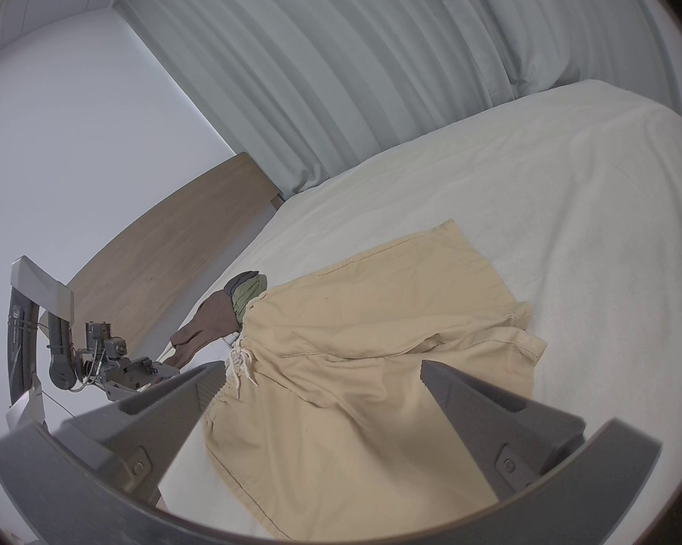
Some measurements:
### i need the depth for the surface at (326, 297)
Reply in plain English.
Depth: 33.9 centimetres.

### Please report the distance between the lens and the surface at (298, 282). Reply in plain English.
It's 45.4 centimetres away.

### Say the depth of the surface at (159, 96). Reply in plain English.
Around 77.4 centimetres.

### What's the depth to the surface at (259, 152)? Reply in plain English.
The depth is 116.9 centimetres.

